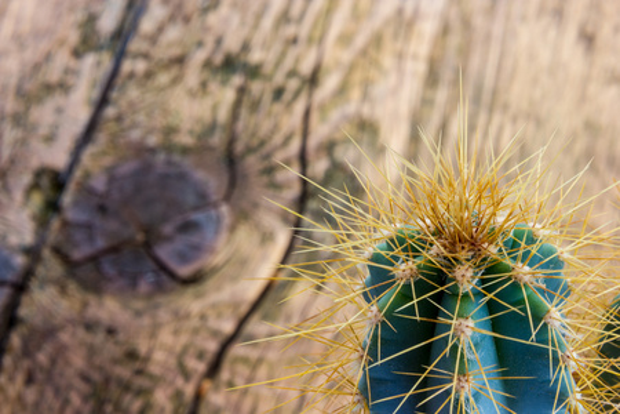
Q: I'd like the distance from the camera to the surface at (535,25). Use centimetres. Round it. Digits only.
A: 24
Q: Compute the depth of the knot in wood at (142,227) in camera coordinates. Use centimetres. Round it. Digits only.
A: 21
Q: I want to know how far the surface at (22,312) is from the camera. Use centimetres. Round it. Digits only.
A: 21
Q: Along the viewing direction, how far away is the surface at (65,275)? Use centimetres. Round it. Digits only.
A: 21
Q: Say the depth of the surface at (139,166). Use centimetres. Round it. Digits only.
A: 21
